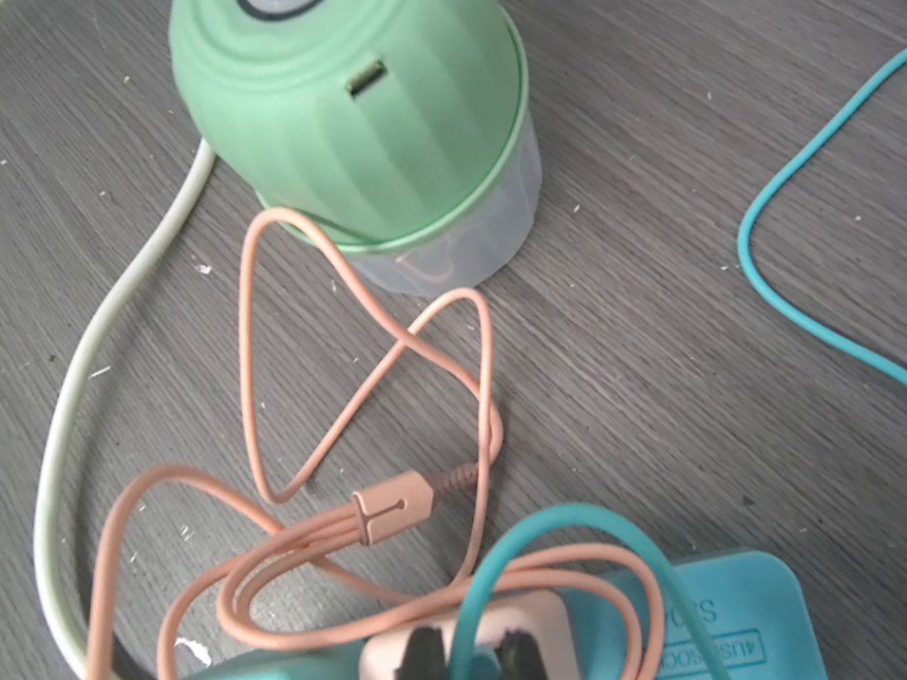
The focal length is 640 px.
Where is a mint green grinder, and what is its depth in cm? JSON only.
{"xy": [343, 35], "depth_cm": 13.5}
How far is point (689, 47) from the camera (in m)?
0.24
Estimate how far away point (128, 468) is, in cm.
24.4
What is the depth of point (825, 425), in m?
0.19
